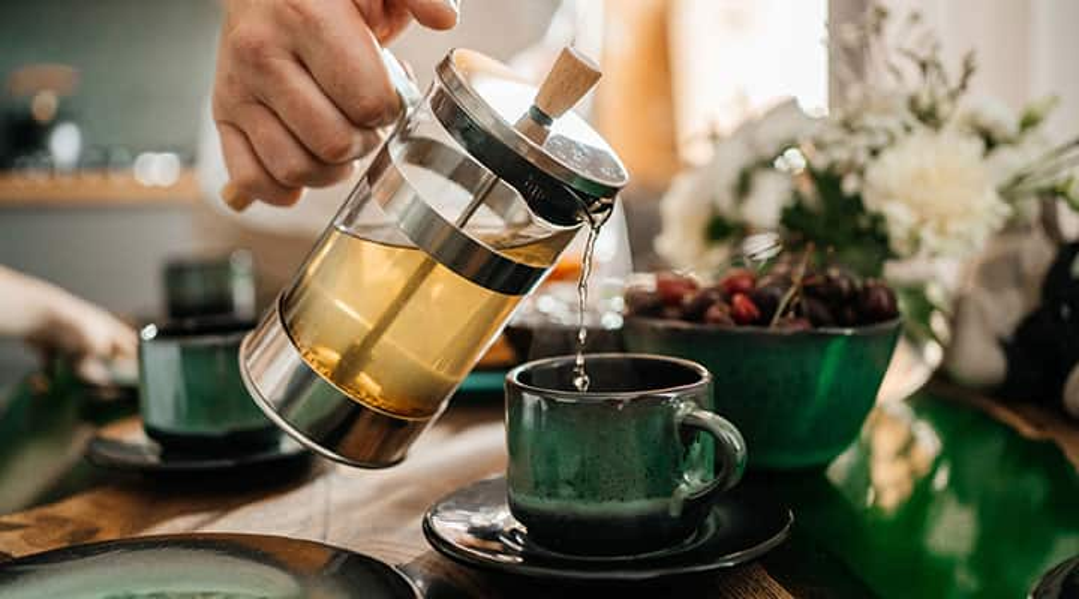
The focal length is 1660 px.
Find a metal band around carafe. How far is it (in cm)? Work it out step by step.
Pixel: (438, 225)
Edge pixels: (381, 150), (520, 294)
Size in the image = sqrt((520 - 381)**2 + (294 - 150)**2) = 200 px
Real size ~ 8.5 cm
Depth = focal length * real size / size in the image = 1660 * 8.5 / 200 = 70.5 cm
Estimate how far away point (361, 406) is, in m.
0.749
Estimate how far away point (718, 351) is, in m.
0.840
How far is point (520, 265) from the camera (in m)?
0.709
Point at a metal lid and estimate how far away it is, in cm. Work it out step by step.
Pixel: (498, 129)
Edge pixels: (436, 71), (616, 192)
Size in the image = sqrt((616 - 436)**2 + (192 - 71)**2) = 217 px
Real size ~ 9.0 cm
Depth = focal length * real size / size in the image = 1660 * 9.0 / 217 = 68.8 cm
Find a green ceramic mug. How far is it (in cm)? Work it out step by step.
Pixel: (615, 452)
Edge pixels: (510, 452), (744, 449)
Size in the image = sqrt((744 - 510)**2 + (452 - 449)**2) = 234 px
Real size ~ 9.5 cm
Depth = focal length * real size / size in the image = 1660 * 9.5 / 234 = 67.4 cm
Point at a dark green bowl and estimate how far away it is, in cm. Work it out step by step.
Pixel: (783, 382)
Edge pixels: (627, 343), (872, 403)
Size in the image = sqrt((872 - 627)**2 + (403 - 343)**2) = 252 px
Real size ~ 12.8 cm
Depth = focal length * real size / size in the image = 1660 * 12.8 / 252 = 84.3 cm
